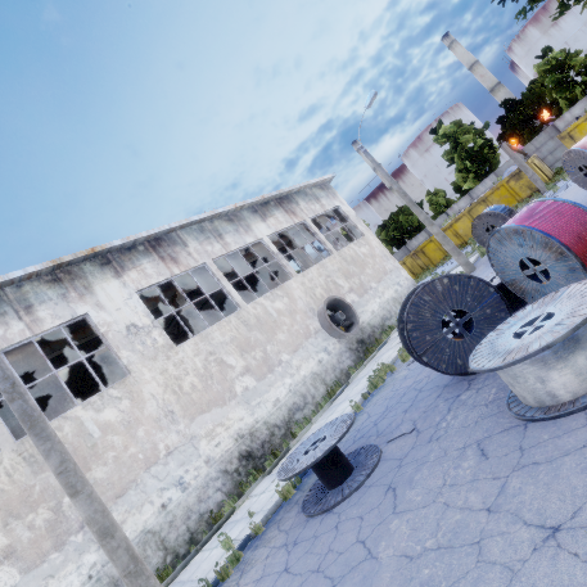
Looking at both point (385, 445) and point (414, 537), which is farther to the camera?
point (385, 445)

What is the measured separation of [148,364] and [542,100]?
45454mm

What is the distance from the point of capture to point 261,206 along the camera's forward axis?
2236 centimetres

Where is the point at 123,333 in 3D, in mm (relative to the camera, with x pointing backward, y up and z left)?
(-13898, -1396, 5942)

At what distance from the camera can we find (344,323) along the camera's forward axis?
20.7 metres

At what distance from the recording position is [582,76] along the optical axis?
3663cm

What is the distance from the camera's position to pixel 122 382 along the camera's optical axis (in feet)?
42.6

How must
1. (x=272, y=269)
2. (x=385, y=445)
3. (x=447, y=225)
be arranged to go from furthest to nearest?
(x=447, y=225), (x=272, y=269), (x=385, y=445)

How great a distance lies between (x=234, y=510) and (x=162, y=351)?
5.76 metres

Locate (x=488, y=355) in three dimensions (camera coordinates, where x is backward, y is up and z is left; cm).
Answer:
(-633, -92, -287)

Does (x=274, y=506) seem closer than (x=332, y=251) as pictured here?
Yes

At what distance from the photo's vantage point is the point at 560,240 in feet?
24.0

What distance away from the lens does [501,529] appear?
4.38 m

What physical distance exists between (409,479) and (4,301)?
1249cm

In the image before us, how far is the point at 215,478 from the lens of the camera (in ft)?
42.8

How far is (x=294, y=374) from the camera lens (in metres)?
17.3

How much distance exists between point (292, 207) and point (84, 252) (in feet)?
41.7

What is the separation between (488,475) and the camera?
5352 millimetres

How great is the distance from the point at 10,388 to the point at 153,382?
6495mm

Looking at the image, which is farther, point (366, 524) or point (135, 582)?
point (135, 582)

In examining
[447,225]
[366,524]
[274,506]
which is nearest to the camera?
[366,524]

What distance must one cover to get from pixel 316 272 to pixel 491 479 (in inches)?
671

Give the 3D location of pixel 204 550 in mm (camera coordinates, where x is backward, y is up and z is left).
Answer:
(-10822, -6916, 2412)
